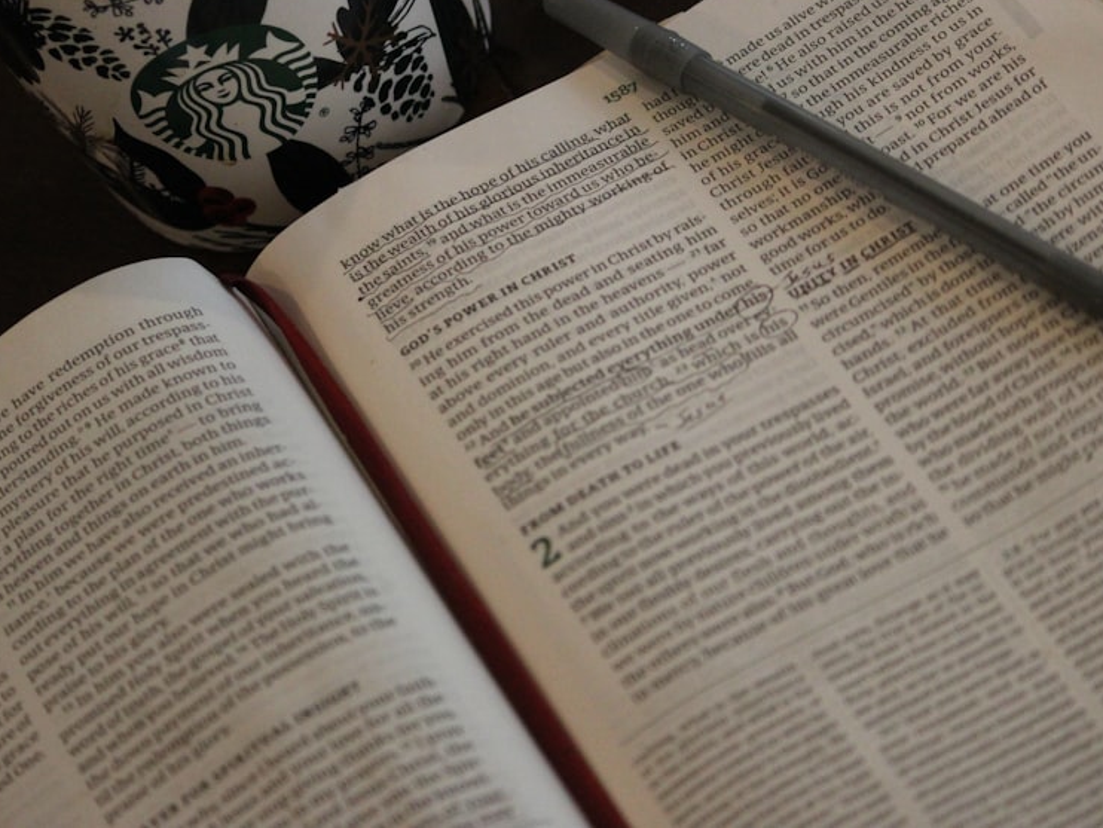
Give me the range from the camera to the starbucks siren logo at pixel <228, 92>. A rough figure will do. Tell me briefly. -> 37 cm.
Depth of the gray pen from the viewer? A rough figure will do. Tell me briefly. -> The gray pen sits about 39 cm away.
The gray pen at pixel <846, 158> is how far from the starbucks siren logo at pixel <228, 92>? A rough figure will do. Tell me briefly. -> Just about 12 cm.
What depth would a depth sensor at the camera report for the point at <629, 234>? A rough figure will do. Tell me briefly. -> Its depth is about 39 cm.
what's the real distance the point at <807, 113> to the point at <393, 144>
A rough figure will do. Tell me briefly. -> 9 cm or so.
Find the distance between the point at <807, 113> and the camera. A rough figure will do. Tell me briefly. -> Approximately 39 cm.
